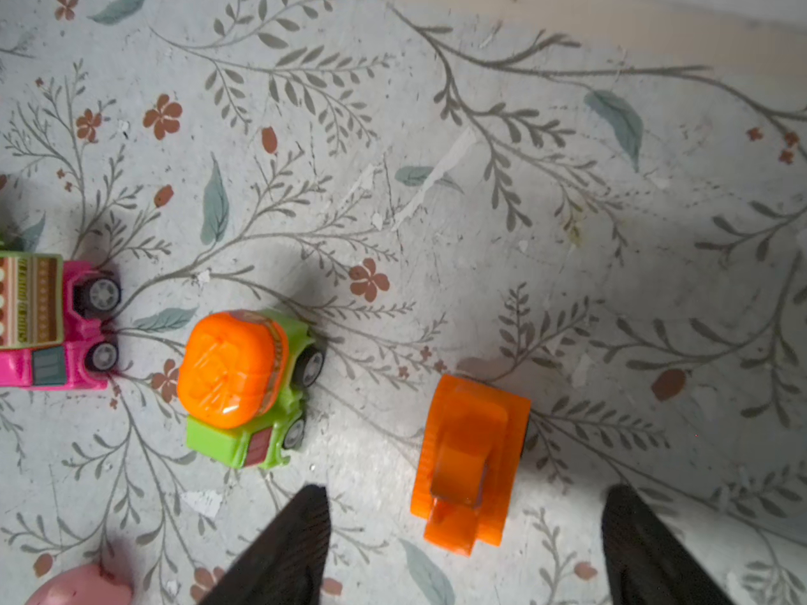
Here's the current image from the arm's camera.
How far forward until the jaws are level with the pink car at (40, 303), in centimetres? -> 6.5 centimetres
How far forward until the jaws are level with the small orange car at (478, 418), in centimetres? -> 2.7 centimetres
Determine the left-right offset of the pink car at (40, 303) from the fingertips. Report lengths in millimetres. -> 144 millimetres left
